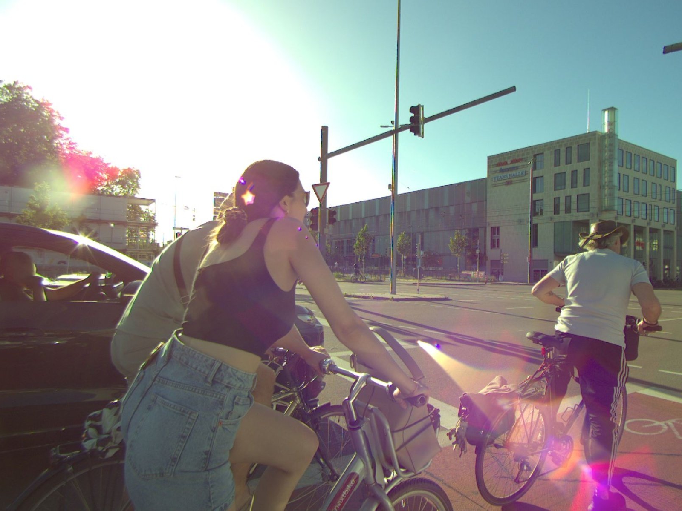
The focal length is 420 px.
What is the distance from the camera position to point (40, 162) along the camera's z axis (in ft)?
170

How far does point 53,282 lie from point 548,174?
71.0 meters

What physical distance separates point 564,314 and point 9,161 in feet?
204

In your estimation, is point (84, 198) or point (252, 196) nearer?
point (252, 196)

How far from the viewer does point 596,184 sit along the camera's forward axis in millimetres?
60064

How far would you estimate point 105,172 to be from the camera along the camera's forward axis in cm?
6201

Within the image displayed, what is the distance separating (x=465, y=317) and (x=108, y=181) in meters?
62.5

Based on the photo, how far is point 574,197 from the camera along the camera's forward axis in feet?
202

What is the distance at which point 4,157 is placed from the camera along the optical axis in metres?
45.2

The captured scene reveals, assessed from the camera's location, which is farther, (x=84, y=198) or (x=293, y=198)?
(x=84, y=198)

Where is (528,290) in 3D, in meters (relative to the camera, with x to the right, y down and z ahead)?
(1.34, 0.24, 3.01)

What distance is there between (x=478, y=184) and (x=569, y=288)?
76770mm

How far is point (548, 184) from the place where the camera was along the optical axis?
212 ft

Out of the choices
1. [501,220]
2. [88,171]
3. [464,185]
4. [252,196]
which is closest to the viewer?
[252,196]

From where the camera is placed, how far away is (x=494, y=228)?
72.4m

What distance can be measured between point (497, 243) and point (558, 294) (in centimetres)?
7300

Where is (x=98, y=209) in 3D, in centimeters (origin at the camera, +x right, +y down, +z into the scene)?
(-2514, -460, 4325)

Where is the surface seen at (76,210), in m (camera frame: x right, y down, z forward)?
(-26.93, -4.40, 42.53)

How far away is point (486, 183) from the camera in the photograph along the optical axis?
73318 mm

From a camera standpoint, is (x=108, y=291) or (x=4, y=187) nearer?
(x=108, y=291)

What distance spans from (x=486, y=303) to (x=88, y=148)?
64.5 m

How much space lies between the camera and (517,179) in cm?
6878

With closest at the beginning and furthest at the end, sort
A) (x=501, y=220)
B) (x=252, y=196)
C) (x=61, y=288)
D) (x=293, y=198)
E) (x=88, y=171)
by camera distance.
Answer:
1. (x=252, y=196)
2. (x=293, y=198)
3. (x=61, y=288)
4. (x=88, y=171)
5. (x=501, y=220)
